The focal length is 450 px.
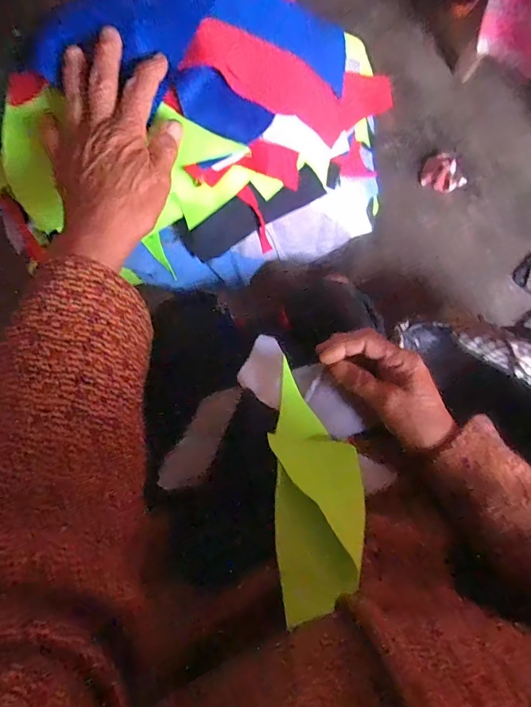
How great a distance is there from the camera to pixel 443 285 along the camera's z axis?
961 mm

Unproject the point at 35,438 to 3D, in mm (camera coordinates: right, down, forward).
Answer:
(-124, 46, 243)

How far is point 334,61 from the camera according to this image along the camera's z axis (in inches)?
16.82

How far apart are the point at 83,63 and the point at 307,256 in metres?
0.28

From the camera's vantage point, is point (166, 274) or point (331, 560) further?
point (166, 274)

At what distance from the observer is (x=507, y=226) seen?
0.94 metres

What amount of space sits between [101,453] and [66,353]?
0.06 metres

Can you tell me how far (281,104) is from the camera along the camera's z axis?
37.8 centimetres

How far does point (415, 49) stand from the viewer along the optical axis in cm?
105.5

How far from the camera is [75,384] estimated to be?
259mm

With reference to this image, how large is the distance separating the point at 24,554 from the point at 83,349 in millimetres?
111

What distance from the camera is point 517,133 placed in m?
0.96

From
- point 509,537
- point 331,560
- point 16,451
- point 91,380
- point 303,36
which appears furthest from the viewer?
point 303,36

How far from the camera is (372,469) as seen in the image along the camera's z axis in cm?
39.4

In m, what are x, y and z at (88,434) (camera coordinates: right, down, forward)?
(-0.102, 0.047, 0.260)

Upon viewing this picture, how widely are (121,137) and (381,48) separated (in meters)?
1.08

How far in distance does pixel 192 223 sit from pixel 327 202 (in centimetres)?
14.0

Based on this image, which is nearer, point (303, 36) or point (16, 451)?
point (16, 451)

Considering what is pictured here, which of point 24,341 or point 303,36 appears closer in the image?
point 24,341

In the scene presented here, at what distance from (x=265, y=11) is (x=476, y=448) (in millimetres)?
422

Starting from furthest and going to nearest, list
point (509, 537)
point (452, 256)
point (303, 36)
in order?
point (452, 256), point (303, 36), point (509, 537)

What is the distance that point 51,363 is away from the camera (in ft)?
0.84

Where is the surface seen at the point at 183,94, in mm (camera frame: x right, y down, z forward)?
(-62, -197, 341)
